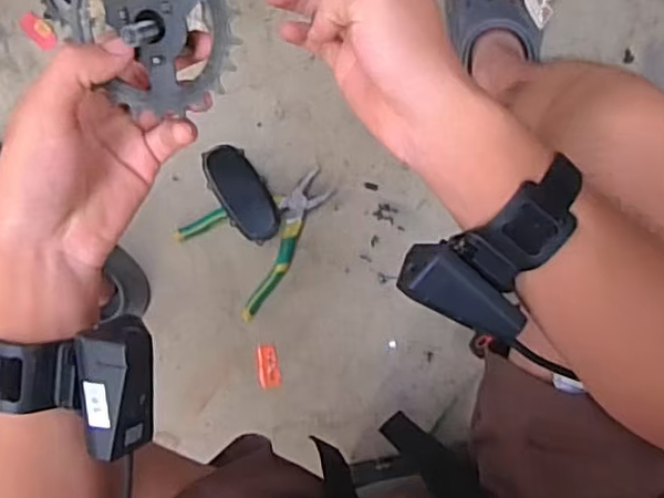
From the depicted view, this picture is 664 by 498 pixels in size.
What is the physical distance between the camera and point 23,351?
1.118 feet

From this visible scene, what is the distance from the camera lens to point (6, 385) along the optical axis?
0.337 meters

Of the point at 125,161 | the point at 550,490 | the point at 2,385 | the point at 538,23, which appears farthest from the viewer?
the point at 538,23

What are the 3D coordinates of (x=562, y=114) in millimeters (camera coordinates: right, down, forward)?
(145, -85, 438)

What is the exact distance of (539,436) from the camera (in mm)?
450

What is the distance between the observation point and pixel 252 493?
48.6 cm

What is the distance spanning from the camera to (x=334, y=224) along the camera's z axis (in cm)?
84.9

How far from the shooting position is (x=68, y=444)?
1.191ft

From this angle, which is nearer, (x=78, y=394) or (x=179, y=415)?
(x=78, y=394)

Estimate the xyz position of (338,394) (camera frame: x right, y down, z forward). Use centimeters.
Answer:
(0.8, 17.9, 85.9)

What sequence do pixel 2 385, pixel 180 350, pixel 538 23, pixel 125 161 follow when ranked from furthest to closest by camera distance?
pixel 180 350 → pixel 538 23 → pixel 125 161 → pixel 2 385

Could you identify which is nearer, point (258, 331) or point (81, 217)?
point (81, 217)

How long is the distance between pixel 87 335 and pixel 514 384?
28.2 cm

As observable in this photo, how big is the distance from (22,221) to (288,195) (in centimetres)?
51.4

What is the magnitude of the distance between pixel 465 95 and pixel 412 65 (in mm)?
30

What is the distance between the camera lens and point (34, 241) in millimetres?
337

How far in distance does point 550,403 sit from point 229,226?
49.5 cm

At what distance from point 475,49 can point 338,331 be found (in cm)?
36.7

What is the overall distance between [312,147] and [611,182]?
49.6cm

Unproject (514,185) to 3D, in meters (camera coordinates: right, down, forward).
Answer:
(0.092, -0.032, 0.352)

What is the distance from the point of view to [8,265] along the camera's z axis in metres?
0.340

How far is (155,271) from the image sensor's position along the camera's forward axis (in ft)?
2.788

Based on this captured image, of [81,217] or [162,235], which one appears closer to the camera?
[81,217]
